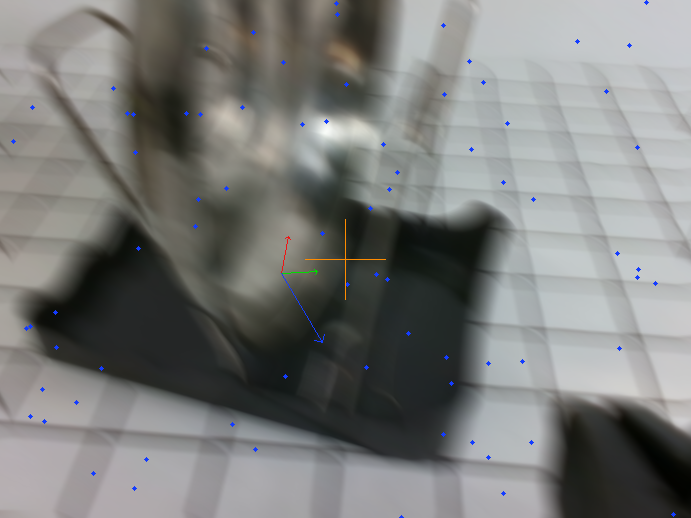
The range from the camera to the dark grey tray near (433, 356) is 32.6 centimeters.
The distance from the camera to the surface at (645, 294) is 37.4 centimeters.
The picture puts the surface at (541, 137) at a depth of 49.0 centimeters.
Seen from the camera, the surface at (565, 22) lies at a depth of 54.2 centimeters.
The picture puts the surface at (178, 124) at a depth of 15.5 centimeters.
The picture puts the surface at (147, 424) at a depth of 29.1 centimeters.
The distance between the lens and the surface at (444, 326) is 34.1 centimeters.
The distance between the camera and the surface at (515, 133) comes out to 49.3 centimeters.
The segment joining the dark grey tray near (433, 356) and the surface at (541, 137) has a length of 24.1 centimeters.
